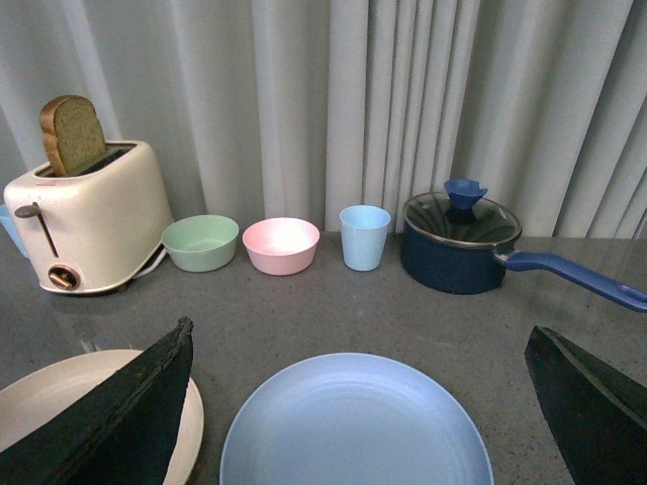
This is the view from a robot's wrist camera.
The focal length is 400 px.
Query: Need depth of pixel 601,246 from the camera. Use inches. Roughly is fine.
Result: 27 inches
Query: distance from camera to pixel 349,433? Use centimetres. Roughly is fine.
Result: 37 centimetres
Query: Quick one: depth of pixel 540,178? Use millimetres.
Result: 653 millimetres
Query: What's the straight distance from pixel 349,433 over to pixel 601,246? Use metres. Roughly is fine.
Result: 0.57 metres
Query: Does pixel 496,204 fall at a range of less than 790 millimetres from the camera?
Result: yep
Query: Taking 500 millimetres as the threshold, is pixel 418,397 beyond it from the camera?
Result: nope
